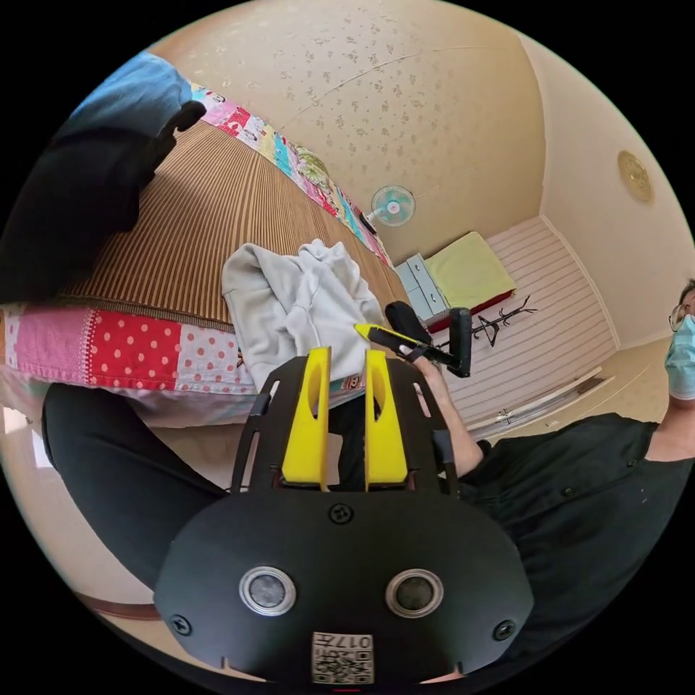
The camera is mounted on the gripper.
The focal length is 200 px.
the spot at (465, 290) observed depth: 92.3in
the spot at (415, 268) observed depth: 101.3in
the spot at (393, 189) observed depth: 54.3in
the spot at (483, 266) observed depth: 87.4in
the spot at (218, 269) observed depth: 11.0in
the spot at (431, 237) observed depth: 93.1in
